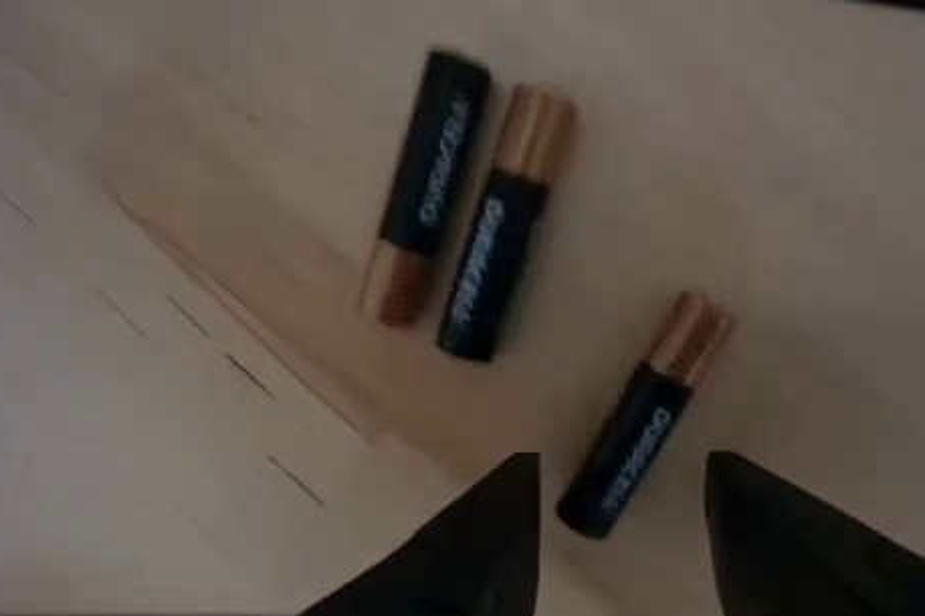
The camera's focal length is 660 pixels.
> Give me a length estimate for the single battery. Report lengths in centimeters. Digits only.
4.2
